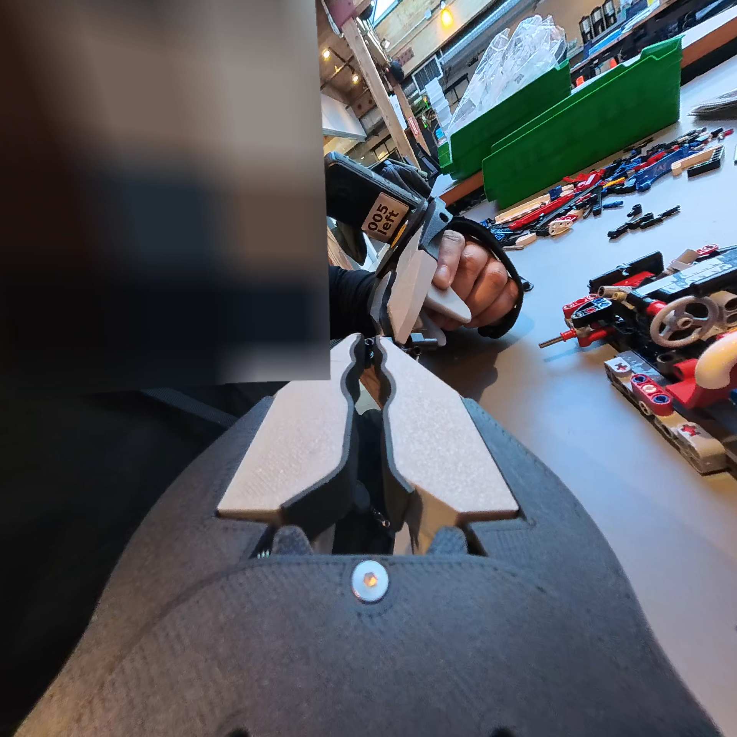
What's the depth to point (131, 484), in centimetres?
around 19.9 cm

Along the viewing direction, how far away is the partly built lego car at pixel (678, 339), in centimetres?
around 14.2 cm

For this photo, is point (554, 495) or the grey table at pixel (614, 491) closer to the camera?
point (554, 495)

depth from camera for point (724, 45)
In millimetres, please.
around 606 mm

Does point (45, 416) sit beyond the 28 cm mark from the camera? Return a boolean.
false

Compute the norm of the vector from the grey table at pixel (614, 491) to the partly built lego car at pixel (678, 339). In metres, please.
around 0.076 m

